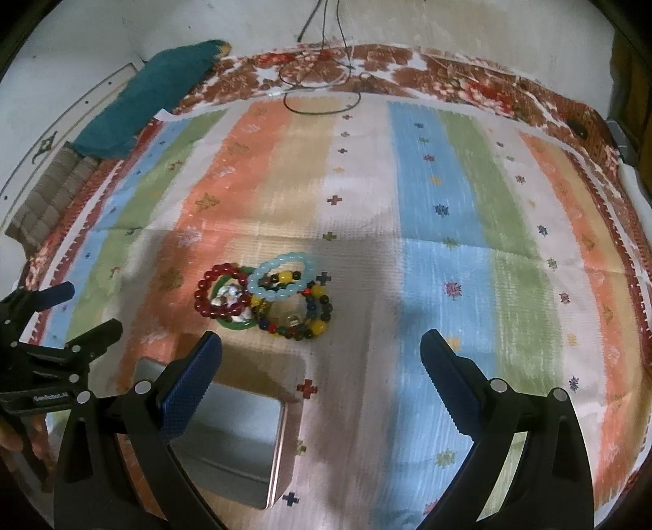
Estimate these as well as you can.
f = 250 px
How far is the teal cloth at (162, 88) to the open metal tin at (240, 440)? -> 91.3 centimeters
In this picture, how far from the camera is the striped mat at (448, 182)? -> 32.2 centimeters
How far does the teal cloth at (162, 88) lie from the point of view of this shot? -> 51.7 centimeters
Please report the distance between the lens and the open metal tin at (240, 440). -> 13.2 centimeters
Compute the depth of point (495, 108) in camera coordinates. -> 46.2 centimeters
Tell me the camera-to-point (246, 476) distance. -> 11.9 centimeters
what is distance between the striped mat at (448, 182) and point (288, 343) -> 30.6 centimeters
